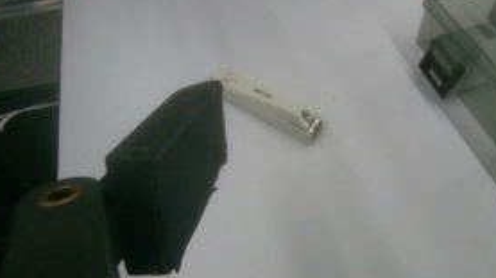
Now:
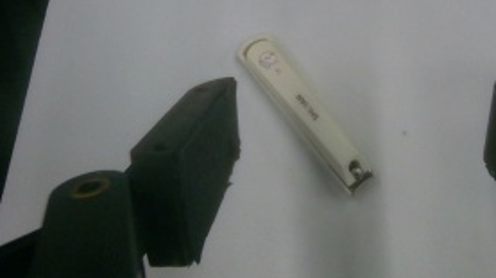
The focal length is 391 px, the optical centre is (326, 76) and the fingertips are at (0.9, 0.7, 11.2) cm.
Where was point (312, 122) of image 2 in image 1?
[269, 100]
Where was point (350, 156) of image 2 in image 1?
[300, 108]
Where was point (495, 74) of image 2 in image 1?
[380, 50]
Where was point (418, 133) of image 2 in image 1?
[345, 97]
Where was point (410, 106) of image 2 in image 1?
[333, 81]
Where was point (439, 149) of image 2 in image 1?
[362, 101]
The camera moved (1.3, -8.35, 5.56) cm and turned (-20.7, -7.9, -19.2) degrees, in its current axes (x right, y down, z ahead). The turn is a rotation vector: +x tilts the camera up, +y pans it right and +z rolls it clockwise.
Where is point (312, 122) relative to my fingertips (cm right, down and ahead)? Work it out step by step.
Same point in image 1: (269, 100)
Lens distortion: small
Without the rotation = (269, 100) rotated by (20.7, 7.9, 19.2) degrees = (341, -54)
Disparity in y = -54 - 122 = -176 px
Pixels from centre = -54 - 76 = -130 px
Depth = (focal length * move down - pixels from centre * move ahead) / disparity = (391 * (-8.35) - (-130) * 5.56) / (-176) = (-3264.85 - (-722.8)) / (-176) = -2542.05 / (-176) = 14.4 cm
Right of the camera = (x - centre x) * depth / focal length = (312 - 326) * 14.4 / 391 = -0.5 cm
Down from the camera = (y - centre y) * depth / focal length = (122 - 76) * 14.4 / 391 = 1.7 cm
From the fingertips = (right, down, depth) - fingertips = (-0.5, 1.7, 14.4) - (0.9, 0.7, 11.2) = (-1.4, 1.0, 3.2) cm
Would the fingertips close on that exact spot? no
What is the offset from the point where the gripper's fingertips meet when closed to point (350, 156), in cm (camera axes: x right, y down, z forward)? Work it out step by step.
Same point in image 1: (300, 108)
Lens distortion: small
Without the rotation = (300, 108) rotated by (20.7, 7.9, 19.2) degrees = (369, -35)
Disparity in y = -35 - 156 = -191 px
Pixels from centre = -35 - 76 = -111 px
Depth = (focal length * move down - pixels from centre * move ahead) / disparity = (391 * (-8.35) - (-111) * 5.56) / (-191) = (-3264.85 - (-617.16)) / (-191) = -2647.69 / (-191) = 13.9 cm
Right of the camera = (x - centre x) * depth / focal length = (350 - 326) * 13.9 / 391 = 0.9 cm
Down from the camera = (y - centre y) * depth / focal length = (156 - 76) * 13.9 / 391 = 2.8 cm
From the fingertips = (right, down, depth) - fingertips = (0.9, 2.8, 13.9) - (0.9, 0.7, 11.2) = (0.0, 2.1, 2.7) cm
Would the fingertips close on that exact spot? no
